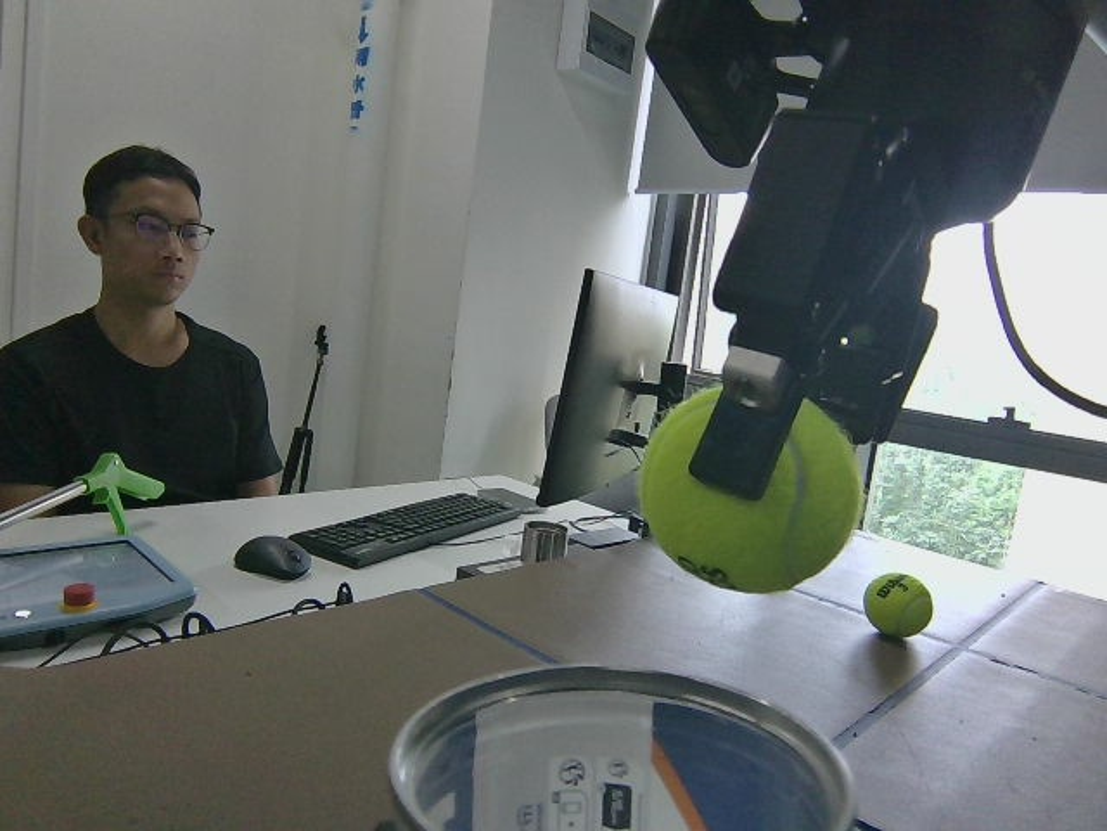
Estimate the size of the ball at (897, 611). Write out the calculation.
Actual size ≈ 6.3 cm
Endpoints: (897, 573), (897, 636)
Apparent size = 636 - 573 = 63 px
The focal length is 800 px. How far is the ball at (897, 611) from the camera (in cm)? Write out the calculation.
Depth = focal length × actual size / apparent size = 800 × 6.3 / 63 = 80.0 cm
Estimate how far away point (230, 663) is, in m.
0.60
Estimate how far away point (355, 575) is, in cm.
109.8
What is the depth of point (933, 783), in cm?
55.8
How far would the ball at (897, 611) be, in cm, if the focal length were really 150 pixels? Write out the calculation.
Depth = focal length × actual size / apparent size = 150 × 6.3 / 63 = 15.0 cm
